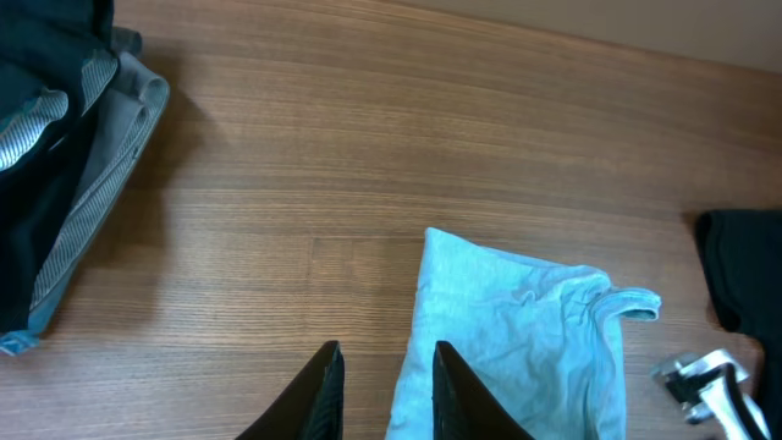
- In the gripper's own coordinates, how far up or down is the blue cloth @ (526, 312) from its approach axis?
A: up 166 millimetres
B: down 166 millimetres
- B
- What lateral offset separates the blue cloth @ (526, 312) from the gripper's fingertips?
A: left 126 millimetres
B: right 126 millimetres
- B
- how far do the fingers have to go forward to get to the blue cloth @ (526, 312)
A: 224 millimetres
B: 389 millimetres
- A
